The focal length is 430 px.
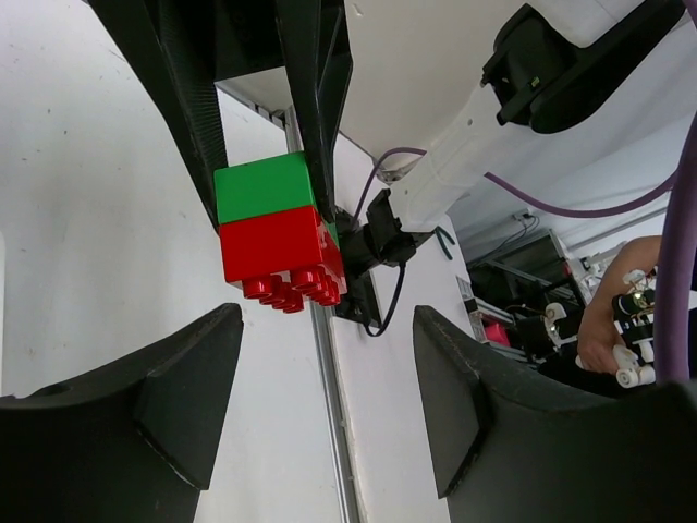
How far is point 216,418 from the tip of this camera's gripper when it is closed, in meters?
0.05

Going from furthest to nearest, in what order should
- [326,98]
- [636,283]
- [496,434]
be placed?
[636,283] → [326,98] → [496,434]

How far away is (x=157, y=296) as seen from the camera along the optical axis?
15.19 inches

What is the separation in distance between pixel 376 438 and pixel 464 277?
2.022 feet

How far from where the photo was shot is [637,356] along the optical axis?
55.8cm

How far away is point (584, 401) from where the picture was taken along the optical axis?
0.06m

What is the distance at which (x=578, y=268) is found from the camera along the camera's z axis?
2378mm

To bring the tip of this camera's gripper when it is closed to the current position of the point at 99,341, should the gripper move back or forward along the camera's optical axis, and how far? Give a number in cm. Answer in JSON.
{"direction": "forward", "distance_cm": 18.1}

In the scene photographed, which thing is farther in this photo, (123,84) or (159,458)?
(123,84)

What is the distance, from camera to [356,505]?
0.47m

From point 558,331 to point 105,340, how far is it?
3.732ft

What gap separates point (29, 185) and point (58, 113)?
88 millimetres

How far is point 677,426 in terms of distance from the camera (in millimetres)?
36

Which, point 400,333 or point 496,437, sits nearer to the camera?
point 496,437

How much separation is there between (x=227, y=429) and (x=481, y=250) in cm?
269.0

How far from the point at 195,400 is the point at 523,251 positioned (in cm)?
305.9

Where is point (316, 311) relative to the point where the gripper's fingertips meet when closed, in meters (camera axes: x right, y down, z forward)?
(-0.026, 0.042, 0.407)

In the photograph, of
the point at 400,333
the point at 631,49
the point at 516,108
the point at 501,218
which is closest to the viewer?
the point at 631,49

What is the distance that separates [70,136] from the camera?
38.4 centimetres

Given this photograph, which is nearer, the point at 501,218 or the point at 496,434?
the point at 496,434

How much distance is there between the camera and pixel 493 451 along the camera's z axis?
0.227 feet

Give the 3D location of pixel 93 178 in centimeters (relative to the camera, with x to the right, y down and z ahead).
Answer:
(-22.4, -7.9, 38.5)

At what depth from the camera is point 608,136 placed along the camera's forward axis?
107.9cm

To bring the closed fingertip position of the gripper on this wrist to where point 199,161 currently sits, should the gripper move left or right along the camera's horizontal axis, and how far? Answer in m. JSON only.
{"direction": "left", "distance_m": 0.039}

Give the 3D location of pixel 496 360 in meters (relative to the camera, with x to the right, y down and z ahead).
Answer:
(0.034, 0.021, 0.094)

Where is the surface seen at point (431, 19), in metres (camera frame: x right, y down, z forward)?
(0.139, -0.373, 0.642)

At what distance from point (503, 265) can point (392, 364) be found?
8.348 ft
